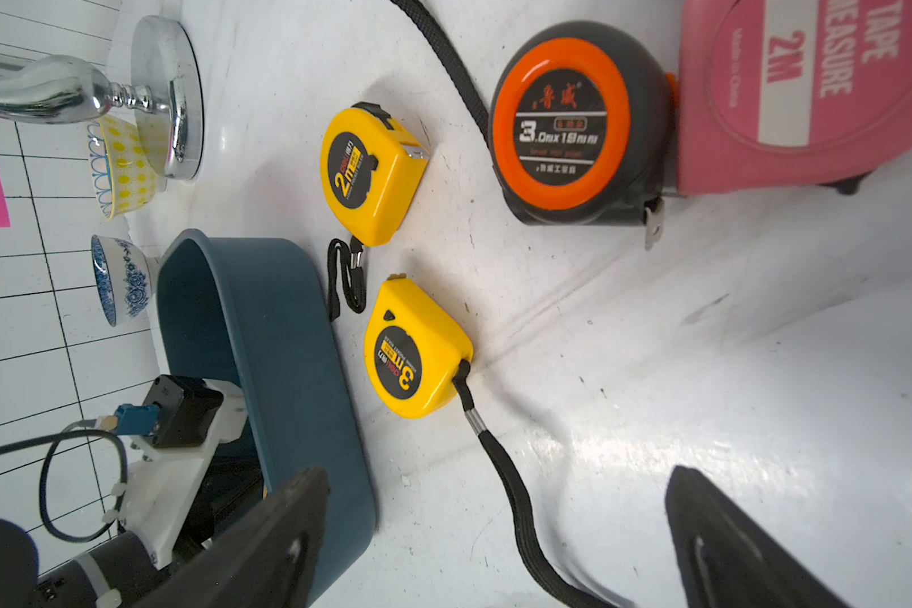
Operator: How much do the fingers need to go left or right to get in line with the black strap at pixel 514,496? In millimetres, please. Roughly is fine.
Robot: 6 mm to the right.
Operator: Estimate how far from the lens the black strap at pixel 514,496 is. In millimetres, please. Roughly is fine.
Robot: Around 158 mm.
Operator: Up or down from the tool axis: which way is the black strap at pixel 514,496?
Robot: Down.
